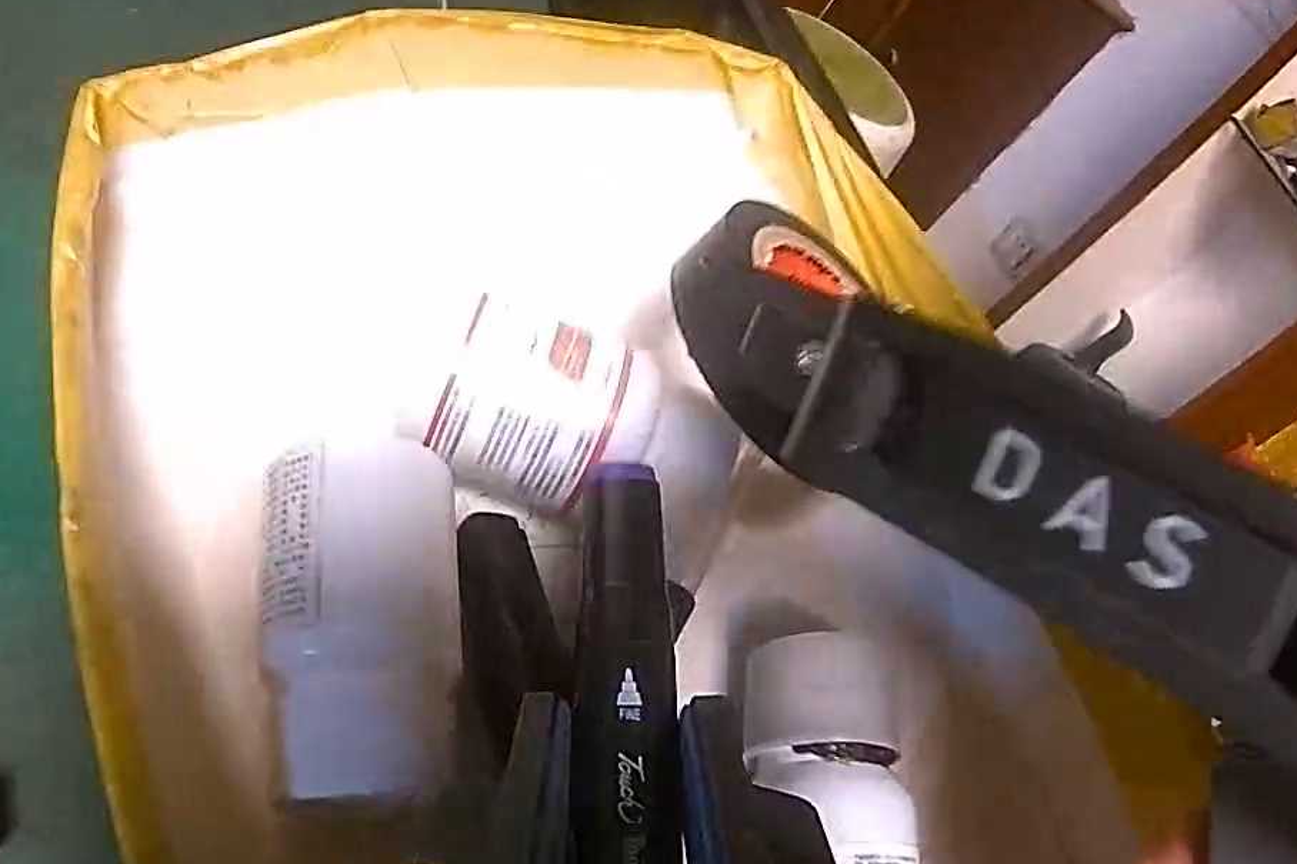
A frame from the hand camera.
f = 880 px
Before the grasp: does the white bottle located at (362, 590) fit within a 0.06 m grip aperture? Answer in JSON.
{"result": true}

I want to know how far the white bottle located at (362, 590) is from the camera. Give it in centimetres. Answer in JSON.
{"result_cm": 12.8}

